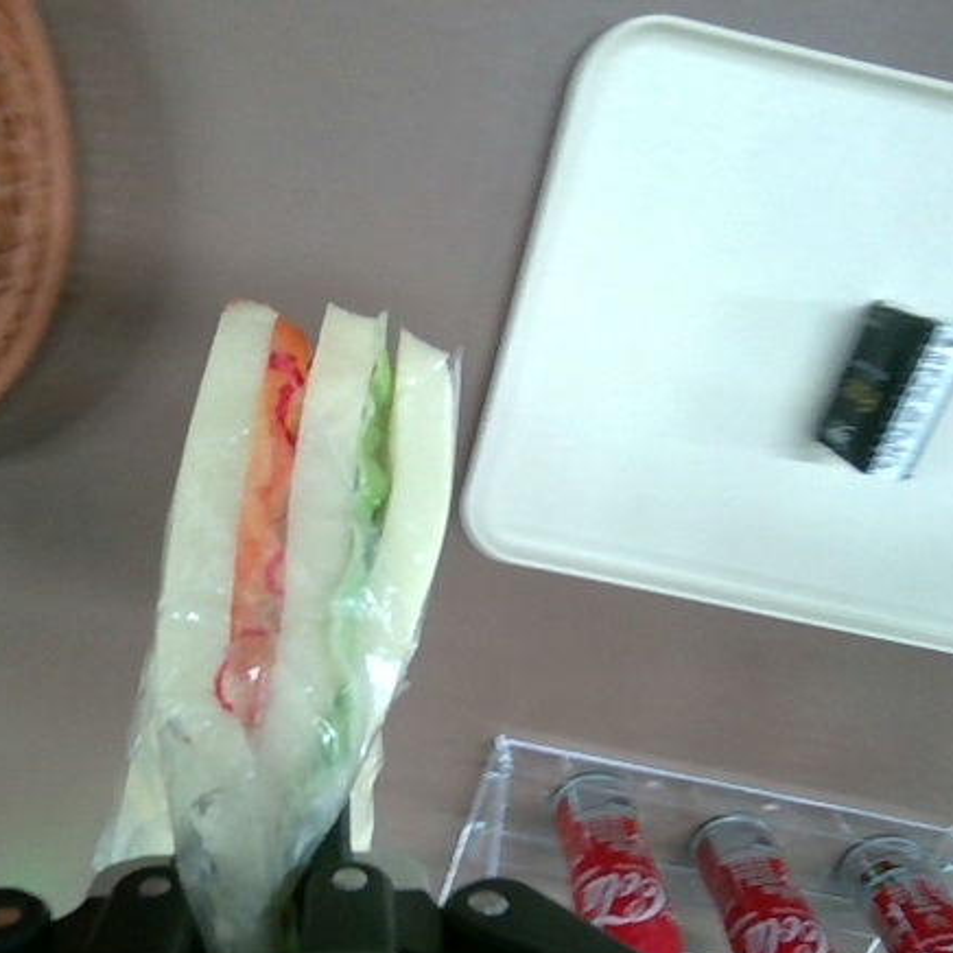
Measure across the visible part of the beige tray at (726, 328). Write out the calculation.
Real size ≈ 27.5 cm
Edge pixels: (760, 612), (872, 66)
Size in pixels = sqrt((872 - 760)^2 + (612 - 66)^2) = 557 px
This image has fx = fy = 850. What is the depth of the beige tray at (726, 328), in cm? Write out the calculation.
Distance from the camera = focal length * real size / size in pixels = 850 * 27.5 / 557 = 42.0 cm
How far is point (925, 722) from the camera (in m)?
0.510
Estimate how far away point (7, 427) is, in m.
0.463
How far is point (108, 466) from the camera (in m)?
0.469
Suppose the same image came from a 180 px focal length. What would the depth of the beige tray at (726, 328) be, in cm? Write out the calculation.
Distance from the camera = focal length * real size / size in pixels = 180 * 27.5 / 557 = 8.9 cm
